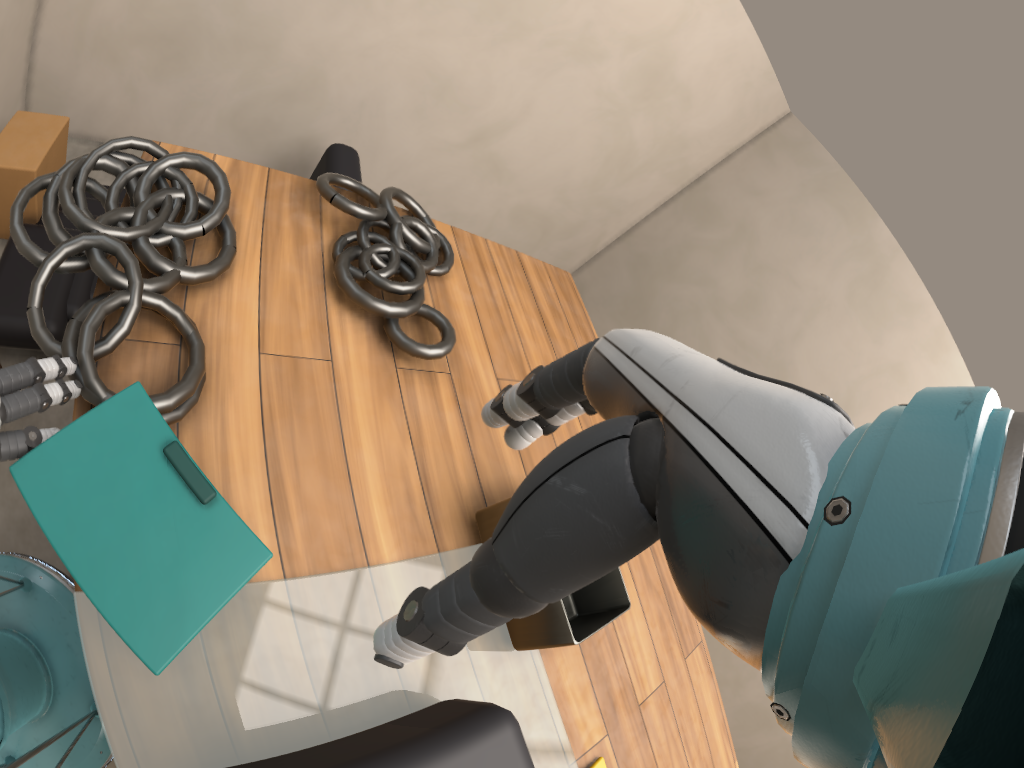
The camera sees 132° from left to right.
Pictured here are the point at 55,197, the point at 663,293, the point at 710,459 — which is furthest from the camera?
the point at 663,293

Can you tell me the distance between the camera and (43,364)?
19.5 centimetres

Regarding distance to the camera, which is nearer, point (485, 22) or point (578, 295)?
point (578, 295)

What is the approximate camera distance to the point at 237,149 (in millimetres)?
1371

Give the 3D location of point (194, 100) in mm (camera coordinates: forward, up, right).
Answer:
(1091, 1038, -1163)

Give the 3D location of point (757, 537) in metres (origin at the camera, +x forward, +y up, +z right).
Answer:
(0.052, -0.021, 0.034)

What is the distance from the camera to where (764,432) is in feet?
0.20

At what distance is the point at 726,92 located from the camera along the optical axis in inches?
68.50

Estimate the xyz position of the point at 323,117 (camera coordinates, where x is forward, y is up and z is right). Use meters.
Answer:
(1.410, 1.044, -0.738)

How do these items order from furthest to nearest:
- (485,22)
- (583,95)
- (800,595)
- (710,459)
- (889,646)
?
(583,95) > (485,22) > (710,459) > (800,595) > (889,646)

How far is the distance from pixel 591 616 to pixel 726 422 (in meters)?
0.55

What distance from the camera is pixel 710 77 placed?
164.2 centimetres

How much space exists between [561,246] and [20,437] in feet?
9.04

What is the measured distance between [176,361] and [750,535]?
475 millimetres

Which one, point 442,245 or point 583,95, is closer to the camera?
point 442,245

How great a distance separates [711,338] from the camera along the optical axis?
2.28 metres

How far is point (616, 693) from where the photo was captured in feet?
1.74

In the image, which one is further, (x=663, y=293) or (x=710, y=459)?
(x=663, y=293)

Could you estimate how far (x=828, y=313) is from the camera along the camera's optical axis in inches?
71.52

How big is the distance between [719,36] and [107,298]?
2.29 metres

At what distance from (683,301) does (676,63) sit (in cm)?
132.5

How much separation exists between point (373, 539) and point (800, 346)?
2227 millimetres

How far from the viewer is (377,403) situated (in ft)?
1.67
